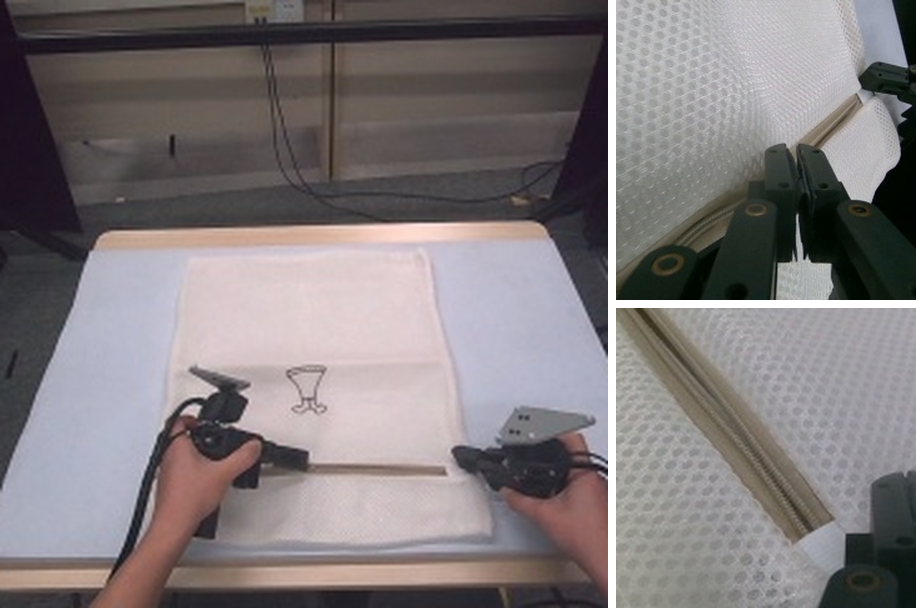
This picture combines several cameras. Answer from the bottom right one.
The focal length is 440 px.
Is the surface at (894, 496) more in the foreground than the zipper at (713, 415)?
yep
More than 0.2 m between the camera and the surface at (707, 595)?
nope
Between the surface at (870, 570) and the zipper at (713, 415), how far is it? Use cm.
6.9 cm
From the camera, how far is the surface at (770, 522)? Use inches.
3.7 in
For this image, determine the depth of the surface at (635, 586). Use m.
0.093 m
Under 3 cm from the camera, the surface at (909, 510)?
nope
